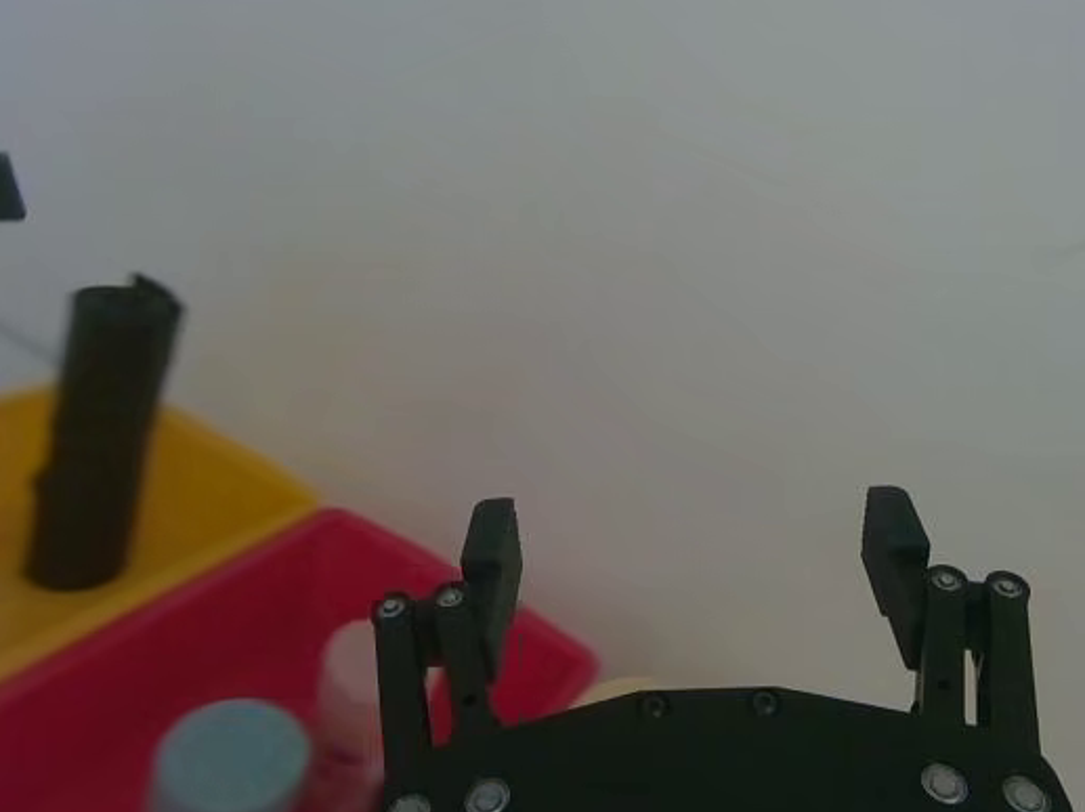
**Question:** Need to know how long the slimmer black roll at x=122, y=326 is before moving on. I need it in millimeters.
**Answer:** 165

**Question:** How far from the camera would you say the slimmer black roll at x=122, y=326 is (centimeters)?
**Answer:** 39

